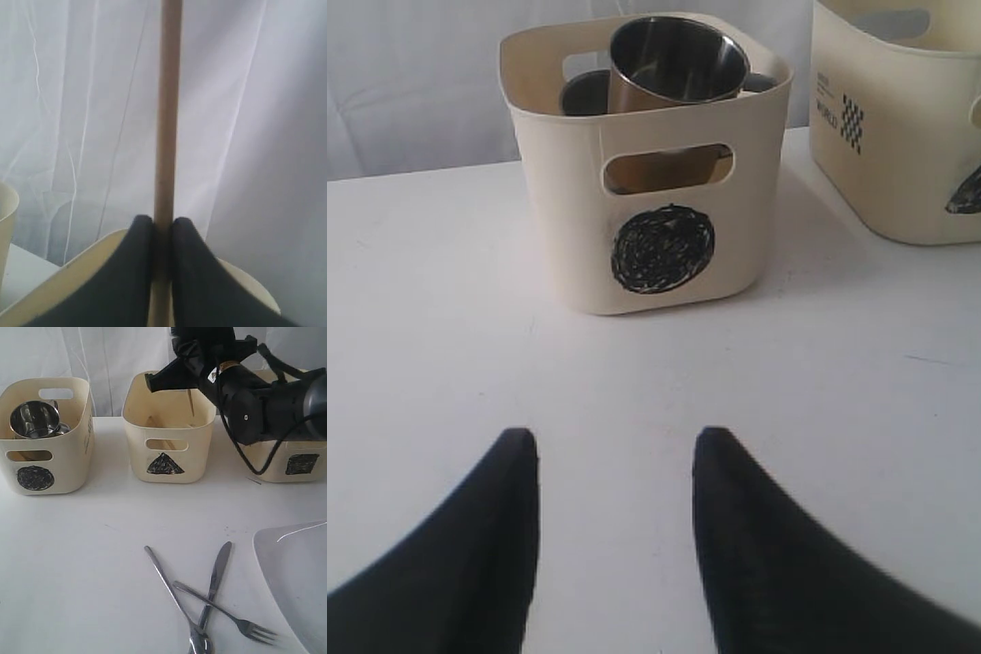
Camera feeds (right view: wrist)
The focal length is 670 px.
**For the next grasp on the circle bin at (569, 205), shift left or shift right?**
Left

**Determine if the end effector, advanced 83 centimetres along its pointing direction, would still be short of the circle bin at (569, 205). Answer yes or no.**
No

